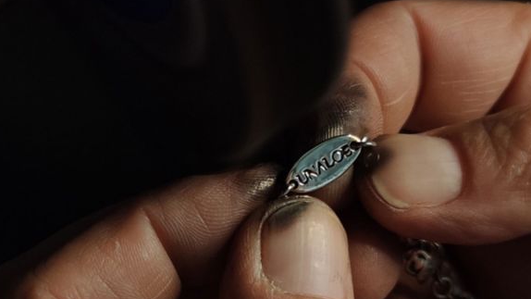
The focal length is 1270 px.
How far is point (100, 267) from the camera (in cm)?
21.0
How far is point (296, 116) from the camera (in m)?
0.21
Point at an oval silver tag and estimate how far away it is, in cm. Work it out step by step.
Position in the image: (324, 164)
Edge pixels: (287, 189), (361, 140)
Apparent span = √((361 - 287)² + (189 - 140)²) = 89 px
True span ≈ 1.4 cm
Distance from the camera = focal length · true span / apparent span = 1270 · 1.4 / 89 = 20.0 cm
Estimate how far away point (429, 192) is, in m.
0.20
